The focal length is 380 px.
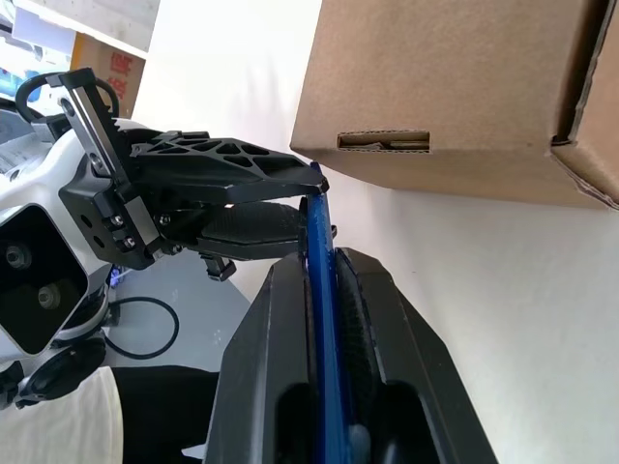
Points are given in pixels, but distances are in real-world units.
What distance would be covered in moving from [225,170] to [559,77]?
3.50 inches

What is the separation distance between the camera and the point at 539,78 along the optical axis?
75 millimetres

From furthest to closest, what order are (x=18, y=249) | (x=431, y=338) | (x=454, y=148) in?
1. (x=18, y=249)
2. (x=454, y=148)
3. (x=431, y=338)

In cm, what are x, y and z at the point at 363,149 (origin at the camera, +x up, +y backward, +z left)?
(2.4, -11.4, -1.8)

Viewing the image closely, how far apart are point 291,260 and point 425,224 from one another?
10.5cm

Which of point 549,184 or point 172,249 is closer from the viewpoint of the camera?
point 549,184

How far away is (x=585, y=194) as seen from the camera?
0.10m

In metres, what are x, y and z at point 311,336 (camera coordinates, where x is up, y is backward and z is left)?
(-0.018, -0.064, -0.002)

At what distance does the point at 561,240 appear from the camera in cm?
12.9

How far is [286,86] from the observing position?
0.28m

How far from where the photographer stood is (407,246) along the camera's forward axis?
0.18 metres

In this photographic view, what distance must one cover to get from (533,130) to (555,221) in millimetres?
71

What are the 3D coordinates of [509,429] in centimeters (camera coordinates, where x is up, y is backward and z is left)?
(-7.1, -13.4, -7.4)

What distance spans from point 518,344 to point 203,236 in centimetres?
12.2

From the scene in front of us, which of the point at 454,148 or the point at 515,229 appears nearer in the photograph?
the point at 454,148

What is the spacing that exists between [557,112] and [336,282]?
5.5 cm

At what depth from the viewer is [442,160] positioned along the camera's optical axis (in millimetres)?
101

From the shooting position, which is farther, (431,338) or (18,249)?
(18,249)

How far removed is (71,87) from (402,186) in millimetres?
132

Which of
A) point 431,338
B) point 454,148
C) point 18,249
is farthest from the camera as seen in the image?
point 18,249

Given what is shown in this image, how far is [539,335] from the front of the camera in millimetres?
131

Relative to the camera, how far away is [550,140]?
73 mm

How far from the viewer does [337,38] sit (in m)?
0.13
